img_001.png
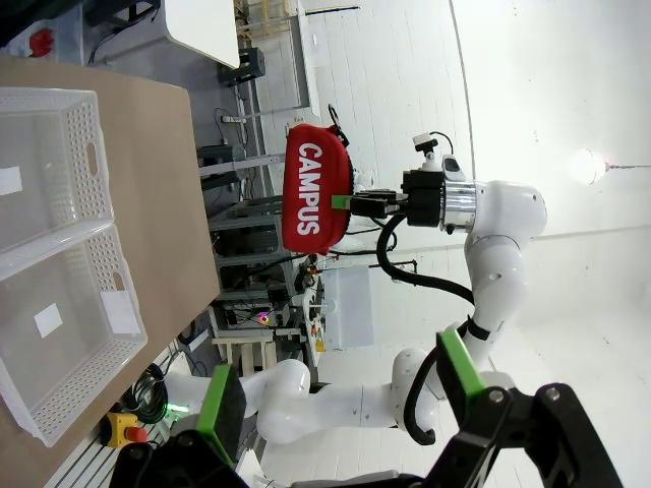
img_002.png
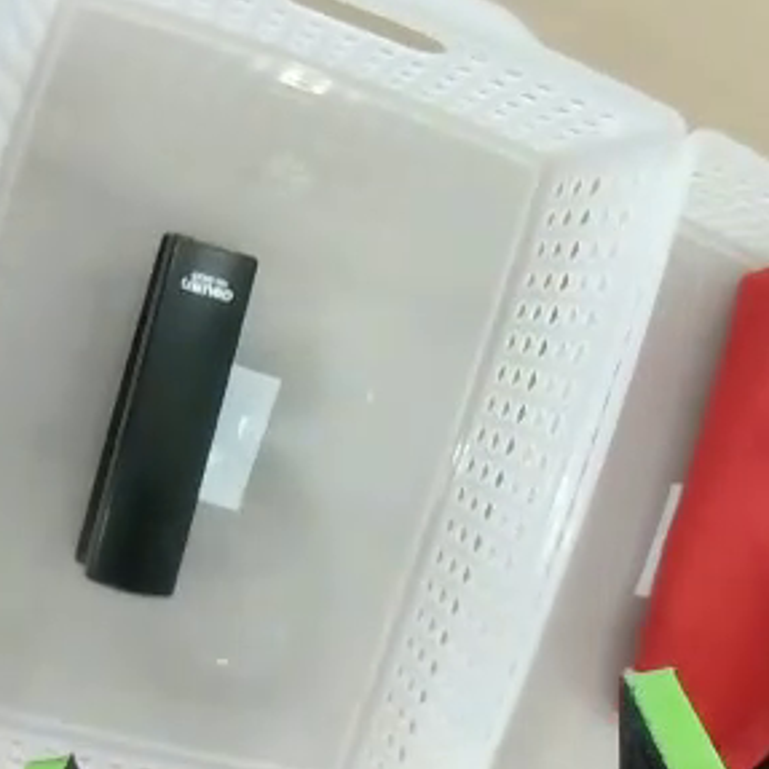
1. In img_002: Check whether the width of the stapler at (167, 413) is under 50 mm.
yes
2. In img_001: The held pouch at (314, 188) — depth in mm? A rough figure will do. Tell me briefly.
579 mm or so.
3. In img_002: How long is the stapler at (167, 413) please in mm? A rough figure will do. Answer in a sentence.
My estimate is 108 mm.
